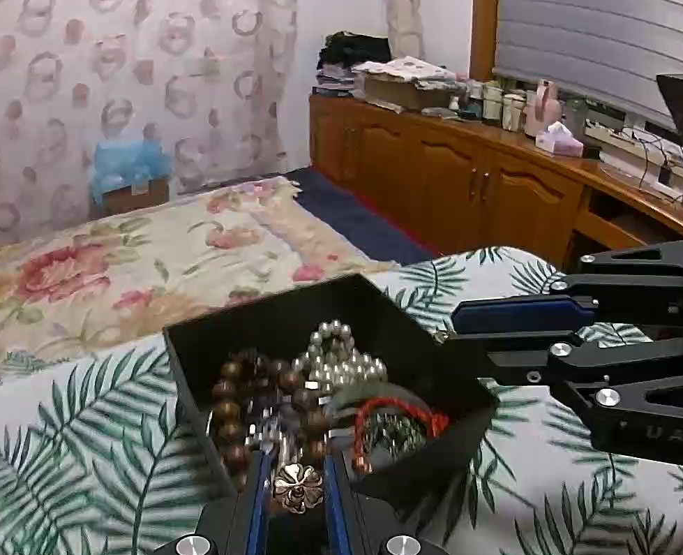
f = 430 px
Question: Along the optical axis, what's the offset from the point at 270,419 to the point at 213,166?
A: 93 centimetres
B: 24 centimetres
C: 47 centimetres
D: 181 centimetres
Answer: D

Question: Say the depth of the silver flower charm located at 297,487.
A: 12 centimetres
B: 5 centimetres
C: 7 centimetres
Answer: A

Question: Which is nearer to us in this shot, the point at 596,119 or the point at 185,183?
A: the point at 596,119
B: the point at 185,183
Answer: A

